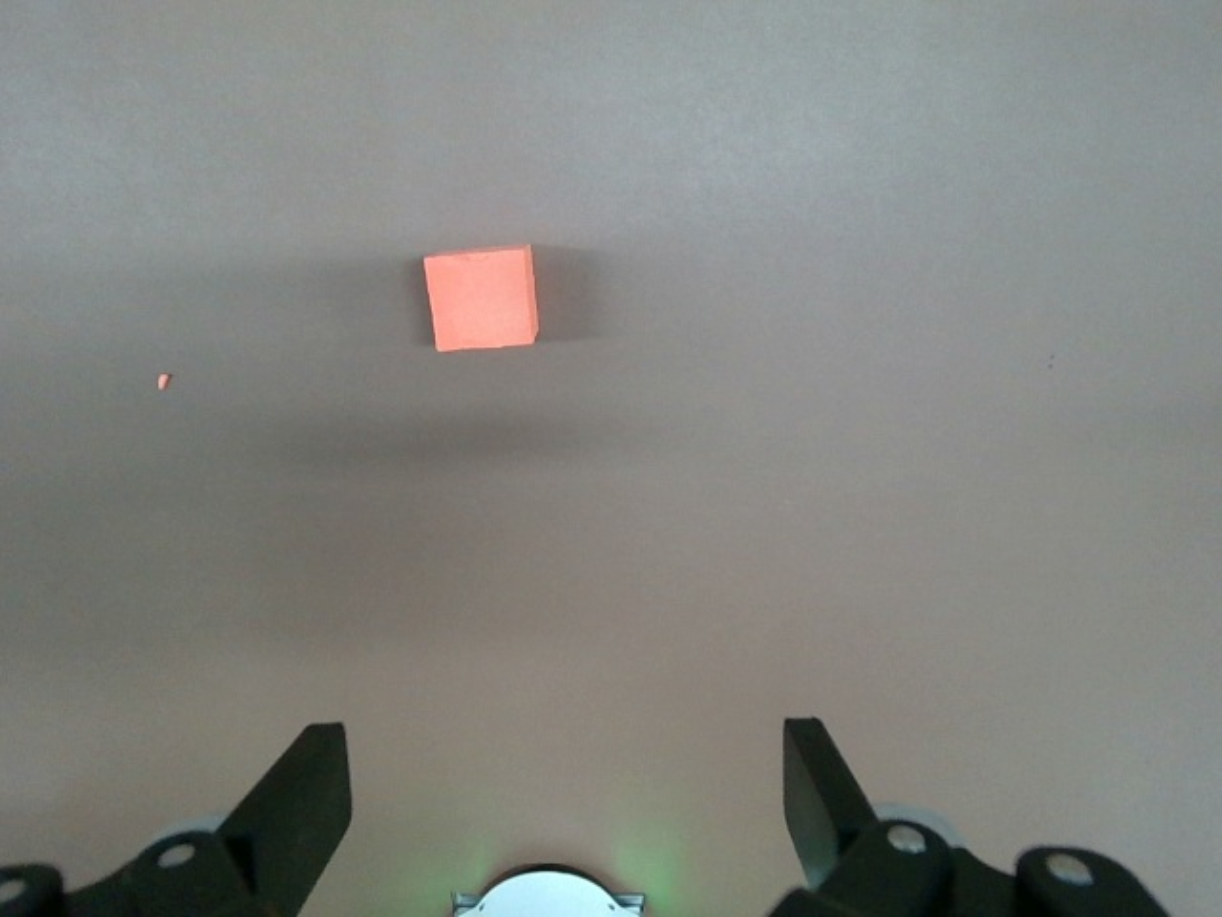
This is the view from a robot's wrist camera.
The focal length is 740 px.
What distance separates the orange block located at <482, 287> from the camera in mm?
about 459 mm
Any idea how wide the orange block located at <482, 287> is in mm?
about 66 mm
